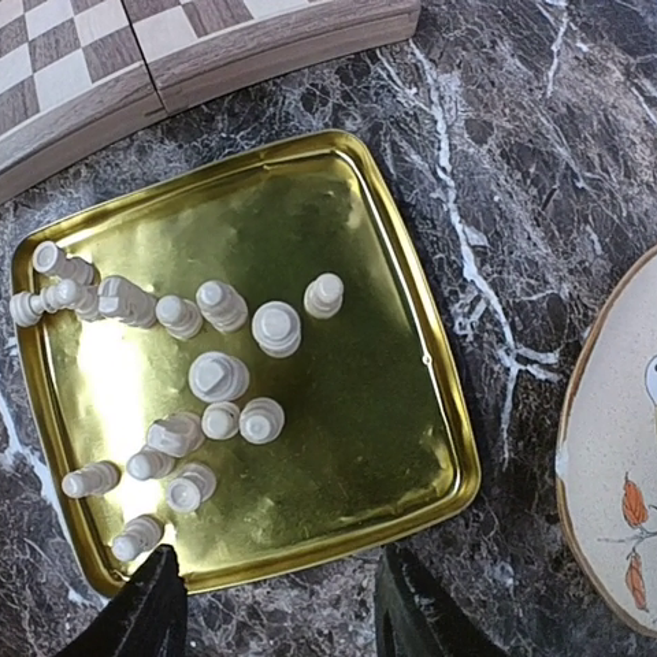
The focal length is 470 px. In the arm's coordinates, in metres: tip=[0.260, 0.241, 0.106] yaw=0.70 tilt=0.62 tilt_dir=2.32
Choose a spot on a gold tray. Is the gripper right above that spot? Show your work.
Gold tray: pixel (371, 461)
Spot straight below the gripper: (289, 493)
Offset right in the picture ≈ 0.034 m
Offset up in the picture ≈ 0.013 m
Picture right, in the arm's axes = (cos(yaw), sin(yaw)) = (cos(0.70), sin(0.70)) = (0.765, 0.644)
Picture up, in the arm's axes = (-sin(yaw), cos(yaw)) = (-0.644, 0.765)
Move = offset right · picture right + offset up · picture up = 0.034 · (0.765, 0.644) + 0.013 · (-0.644, 0.765) = (0.018, 0.032) m
Target = tip + move = (0.260, 0.241) + (0.018, 0.032) = (0.278, 0.273) m
Distance to move = √(0.018² + 0.032²) = 0.037 m
Lined up (within 0.02 m)? 0.037 ≥ 0.02, so no
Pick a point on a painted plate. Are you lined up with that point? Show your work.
Painted plate: pixel (642, 451)
Spot straight below the gripper: (289, 493)
Offset right in the picture ≈ 0.168 m
Offset up in the picture ≈ 0.008 m
Picture right, in the arm's axes = (cos(yaw), sin(yaw)) = (cos(0.70), sin(0.70)) = (0.765, 0.644)
Picture up, in the arm's axes = (-sin(yaw), cos(yaw)) = (-0.644, 0.765)
Move = offset right · picture right + offset up · picture up = 0.168 · (0.765, 0.644) + 0.008 · (-0.644, 0.765) = (0.123, 0.114) m
Target = tip + move = (0.260, 0.241) + (0.123, 0.114) = (0.383, 0.355) m
Distance to move = √(0.123² + 0.114²) = 0.168 m
Lined up (within 0.02 m)? 0.168 ≥ 0.02, so no
